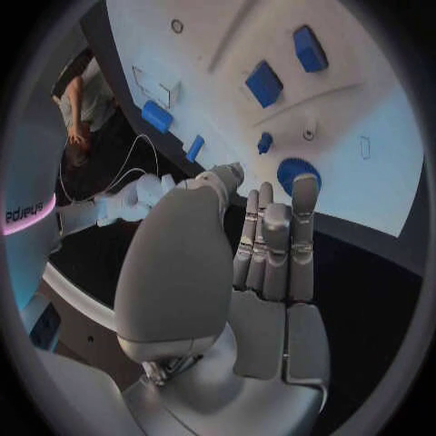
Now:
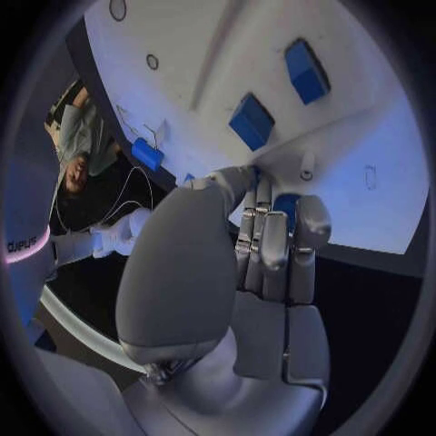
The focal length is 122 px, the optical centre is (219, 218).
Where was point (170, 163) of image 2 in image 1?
[179, 126]
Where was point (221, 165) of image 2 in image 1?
[231, 127]
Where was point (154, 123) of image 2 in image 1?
[170, 82]
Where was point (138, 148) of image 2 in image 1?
[148, 111]
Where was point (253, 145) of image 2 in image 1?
[264, 103]
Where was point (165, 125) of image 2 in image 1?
[179, 87]
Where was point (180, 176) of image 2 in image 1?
[188, 140]
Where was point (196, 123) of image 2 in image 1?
[212, 84]
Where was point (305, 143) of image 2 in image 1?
[308, 107]
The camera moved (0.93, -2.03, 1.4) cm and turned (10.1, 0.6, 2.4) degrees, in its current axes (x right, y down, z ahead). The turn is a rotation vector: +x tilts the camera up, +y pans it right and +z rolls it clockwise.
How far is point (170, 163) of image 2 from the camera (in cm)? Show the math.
Match in image 1: (179, 126)
Lens distortion: too large to triangulate
Depth: about 22.4 cm
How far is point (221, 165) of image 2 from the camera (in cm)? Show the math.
Match in image 1: (231, 127)
Lens distortion: too large to triangulate
Depth: about 14.6 cm
